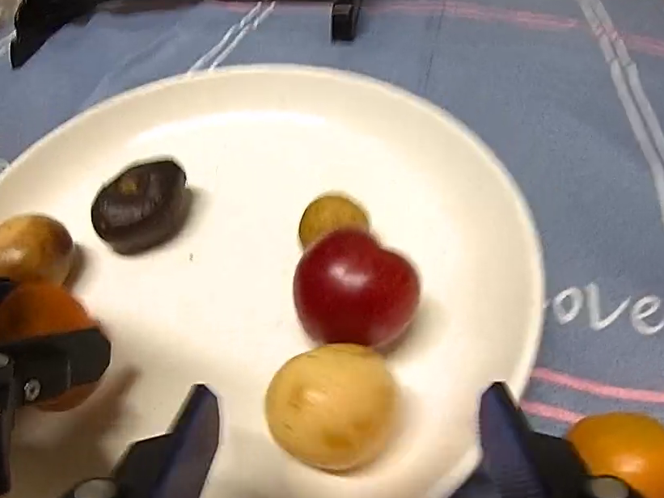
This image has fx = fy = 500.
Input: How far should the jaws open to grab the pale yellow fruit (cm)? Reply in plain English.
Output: To grasp the pale yellow fruit, the gripper must open about 3.9cm.
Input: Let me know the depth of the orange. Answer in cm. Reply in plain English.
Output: The depth of the orange is 14.6cm.
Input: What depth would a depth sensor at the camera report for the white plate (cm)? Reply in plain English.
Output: The camera is separated from the white plate by 25.3cm.
